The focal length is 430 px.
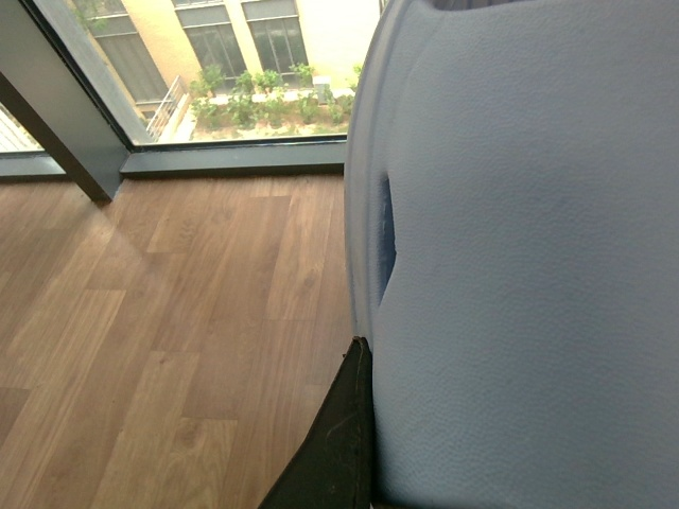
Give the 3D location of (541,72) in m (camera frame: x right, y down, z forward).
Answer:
(0.033, -0.031, 0.069)

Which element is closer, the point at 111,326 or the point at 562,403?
the point at 562,403

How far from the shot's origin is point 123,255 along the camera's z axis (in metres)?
0.934

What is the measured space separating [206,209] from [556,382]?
987mm

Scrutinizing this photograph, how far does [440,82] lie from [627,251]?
0.042 metres

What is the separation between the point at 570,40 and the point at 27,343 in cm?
102.8

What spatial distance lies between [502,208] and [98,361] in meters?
0.880

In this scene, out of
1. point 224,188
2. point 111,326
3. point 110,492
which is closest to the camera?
point 110,492

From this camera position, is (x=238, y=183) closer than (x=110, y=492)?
No

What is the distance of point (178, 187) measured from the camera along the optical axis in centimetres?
104.7

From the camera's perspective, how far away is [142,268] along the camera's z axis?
0.902 m

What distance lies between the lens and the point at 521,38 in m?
0.071

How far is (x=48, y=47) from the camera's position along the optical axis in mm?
860

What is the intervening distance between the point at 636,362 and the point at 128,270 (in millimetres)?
976

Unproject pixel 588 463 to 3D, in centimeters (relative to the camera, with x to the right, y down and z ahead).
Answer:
(3.7, 3.0, 6.1)

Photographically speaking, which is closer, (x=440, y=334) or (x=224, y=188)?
(x=440, y=334)

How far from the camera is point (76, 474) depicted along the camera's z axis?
2.172 ft

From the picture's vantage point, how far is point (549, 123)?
0.220 feet

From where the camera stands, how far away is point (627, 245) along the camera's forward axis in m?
0.063

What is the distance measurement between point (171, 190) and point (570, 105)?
1085mm

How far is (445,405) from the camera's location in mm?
67

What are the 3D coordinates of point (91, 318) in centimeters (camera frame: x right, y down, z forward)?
(-49.7, 11.7, 84.5)

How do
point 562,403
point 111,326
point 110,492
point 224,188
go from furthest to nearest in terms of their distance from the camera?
point 224,188, point 111,326, point 110,492, point 562,403
